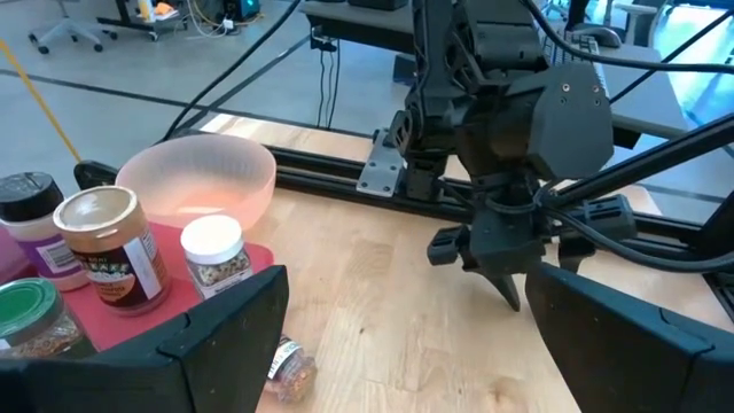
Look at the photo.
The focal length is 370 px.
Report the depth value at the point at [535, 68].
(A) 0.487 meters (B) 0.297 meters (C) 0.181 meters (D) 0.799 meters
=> B
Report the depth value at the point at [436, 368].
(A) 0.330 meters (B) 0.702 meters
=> A
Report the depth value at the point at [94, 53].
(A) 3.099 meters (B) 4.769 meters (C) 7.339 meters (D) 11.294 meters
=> A
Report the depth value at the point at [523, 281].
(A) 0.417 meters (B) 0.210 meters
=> A
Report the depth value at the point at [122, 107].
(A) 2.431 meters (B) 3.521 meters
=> A
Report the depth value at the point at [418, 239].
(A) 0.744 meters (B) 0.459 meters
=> B
